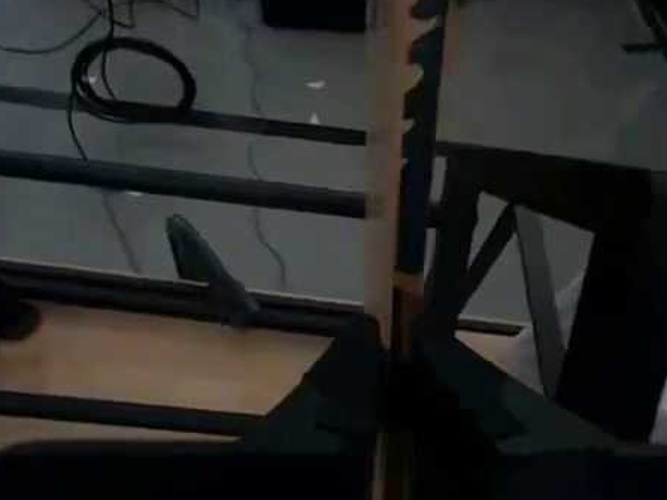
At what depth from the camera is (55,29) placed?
1.805 metres

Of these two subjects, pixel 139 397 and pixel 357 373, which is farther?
pixel 139 397

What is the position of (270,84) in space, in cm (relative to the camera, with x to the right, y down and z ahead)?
(-22.3, -59.1, 172.9)

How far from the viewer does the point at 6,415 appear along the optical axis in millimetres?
283

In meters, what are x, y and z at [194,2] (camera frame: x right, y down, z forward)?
(-0.567, -1.013, 1.979)

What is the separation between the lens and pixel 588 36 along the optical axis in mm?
2172

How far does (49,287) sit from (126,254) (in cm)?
97.2

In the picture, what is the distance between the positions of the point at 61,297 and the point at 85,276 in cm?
2.2

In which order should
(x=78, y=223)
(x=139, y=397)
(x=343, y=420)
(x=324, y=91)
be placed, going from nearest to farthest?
(x=343, y=420) → (x=139, y=397) → (x=78, y=223) → (x=324, y=91)

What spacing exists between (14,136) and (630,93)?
225.6 cm

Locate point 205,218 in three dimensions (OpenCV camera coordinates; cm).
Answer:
(-36.2, -8.8, 137.2)

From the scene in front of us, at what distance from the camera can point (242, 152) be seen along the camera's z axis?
1.502 meters

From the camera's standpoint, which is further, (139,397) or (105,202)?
(105,202)

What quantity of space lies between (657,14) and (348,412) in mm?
2904

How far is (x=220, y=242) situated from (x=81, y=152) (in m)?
0.510

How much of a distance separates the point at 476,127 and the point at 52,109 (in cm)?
140.6

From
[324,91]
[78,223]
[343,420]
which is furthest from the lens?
[324,91]

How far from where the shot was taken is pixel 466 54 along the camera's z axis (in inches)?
77.52

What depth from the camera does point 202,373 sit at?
1.113 ft

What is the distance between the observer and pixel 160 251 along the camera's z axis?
4.203 feet

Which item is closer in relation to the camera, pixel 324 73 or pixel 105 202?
pixel 105 202

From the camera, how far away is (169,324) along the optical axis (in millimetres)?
358

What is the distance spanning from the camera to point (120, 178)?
246mm
